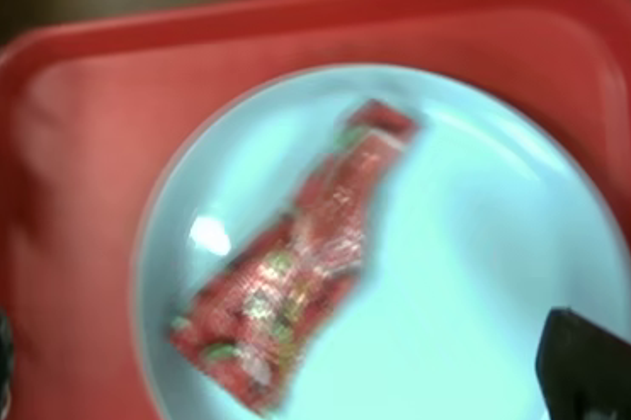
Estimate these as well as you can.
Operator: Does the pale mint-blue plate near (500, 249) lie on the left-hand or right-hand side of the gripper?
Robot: right
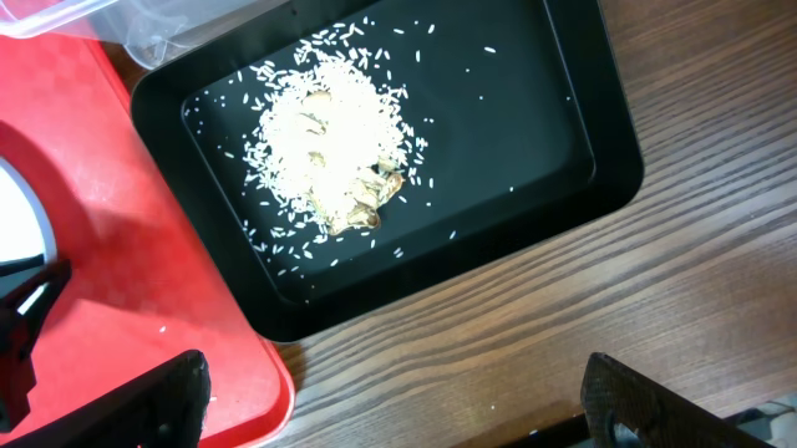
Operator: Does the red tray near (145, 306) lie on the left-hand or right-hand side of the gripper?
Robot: left
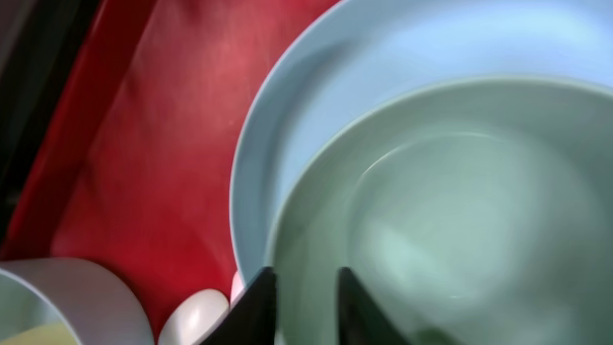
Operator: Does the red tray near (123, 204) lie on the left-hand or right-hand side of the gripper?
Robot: left
